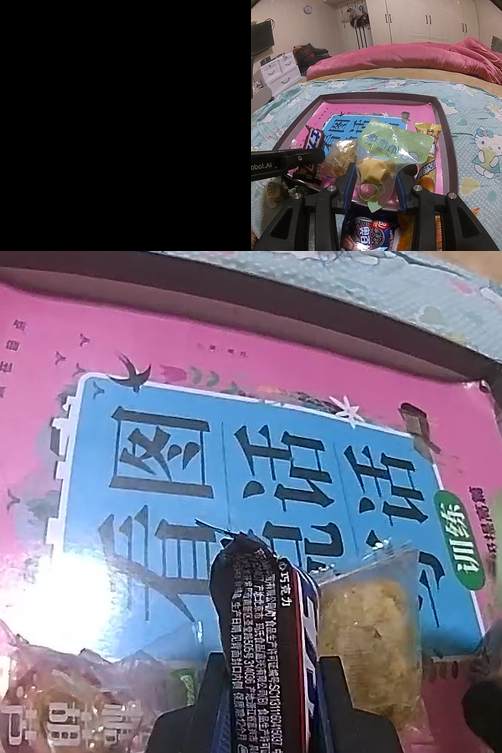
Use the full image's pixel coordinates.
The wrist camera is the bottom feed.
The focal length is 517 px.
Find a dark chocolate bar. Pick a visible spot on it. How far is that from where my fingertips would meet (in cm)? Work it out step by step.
Where the fingertips would meet: pixel (279, 671), depth ≈ 13.1 cm
Dark chocolate bar: pixel (260, 676), depth ≈ 10.2 cm
Forward = object depth − fingertip depth = 10.2 − 13.1 = -2.9 cm
Right of the fingertips ≈ -0.4 cm
Down from the fingertips ≈ -0.6 cm
Straight-line distance = √(forward² + right² + down²) = √((-2.9)² + (-0.4)² + (-0.6)²) = 3.0 cm
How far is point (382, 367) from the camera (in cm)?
26.9
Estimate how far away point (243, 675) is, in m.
0.103
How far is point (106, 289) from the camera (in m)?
0.204
